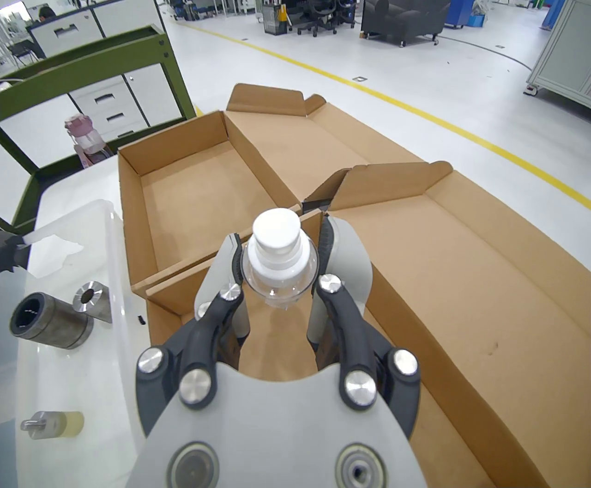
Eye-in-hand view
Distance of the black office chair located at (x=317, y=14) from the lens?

305.8 centimeters.

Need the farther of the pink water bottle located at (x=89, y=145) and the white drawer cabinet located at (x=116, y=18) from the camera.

The white drawer cabinet.

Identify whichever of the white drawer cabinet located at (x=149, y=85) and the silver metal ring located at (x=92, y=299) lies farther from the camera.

The white drawer cabinet.

